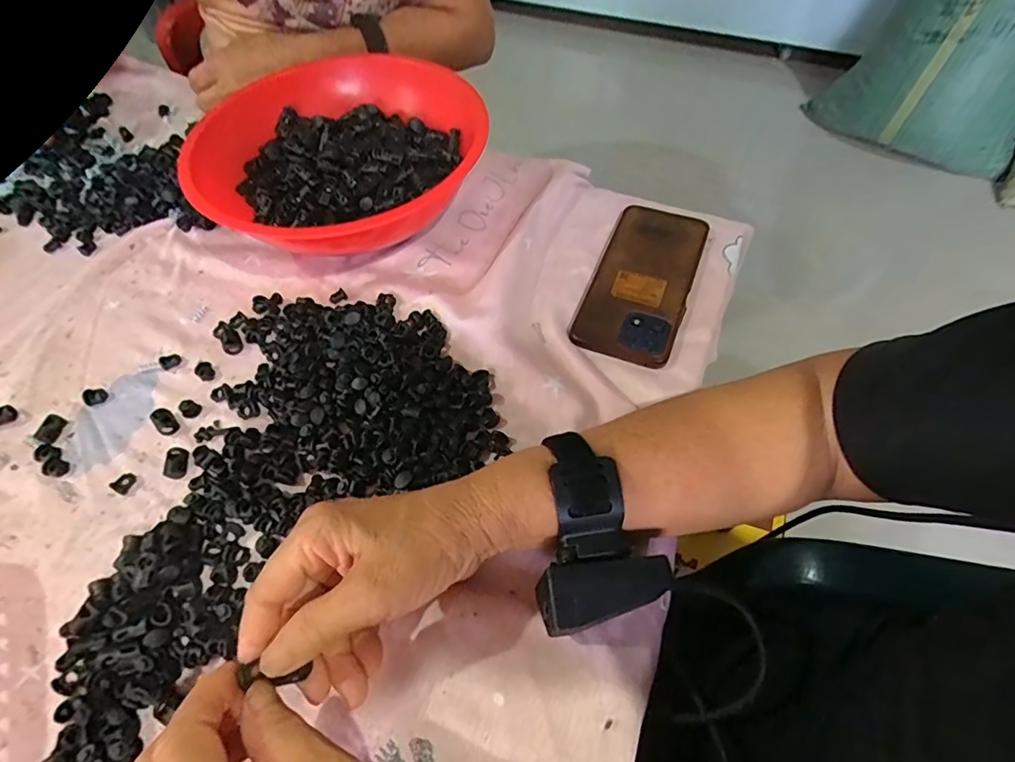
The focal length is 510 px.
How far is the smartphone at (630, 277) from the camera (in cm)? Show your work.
Edges: (667, 211), (616, 359)
Real size across the view ≈ 12.9 cm
Size in pixels = sqrt((667 - 616)^2 + (359 - 211)^2) = 157 px
Depth = focal length * real size / size in pixels = 510 * 12.9 / 157 = 41.9 cm
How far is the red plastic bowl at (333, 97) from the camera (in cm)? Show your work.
Edges: (179, 154), (483, 154)
Real size across the view ≈ 27.8 cm
Size in pixels = 483 - 179 = 304 px
Depth = focal length * real size / size in pixels = 510 * 27.8 / 304 = 46.6 cm
